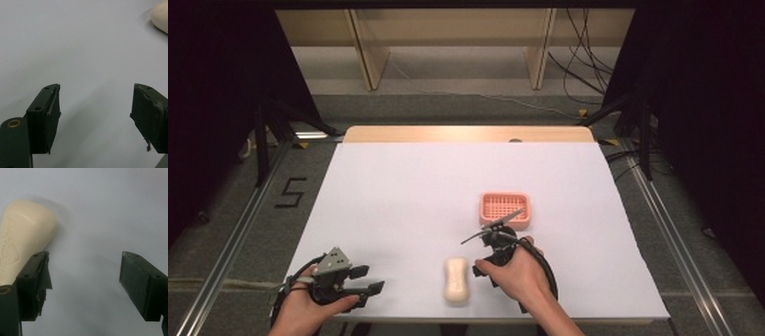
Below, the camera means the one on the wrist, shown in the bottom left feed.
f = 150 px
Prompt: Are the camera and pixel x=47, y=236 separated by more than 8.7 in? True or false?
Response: False.

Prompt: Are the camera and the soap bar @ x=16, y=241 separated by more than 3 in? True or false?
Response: True.

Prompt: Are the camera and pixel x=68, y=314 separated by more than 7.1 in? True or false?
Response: False.

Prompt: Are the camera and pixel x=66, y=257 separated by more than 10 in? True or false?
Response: False.

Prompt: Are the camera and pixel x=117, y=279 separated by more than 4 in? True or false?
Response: True.

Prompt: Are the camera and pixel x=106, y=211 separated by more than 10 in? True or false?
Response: False.

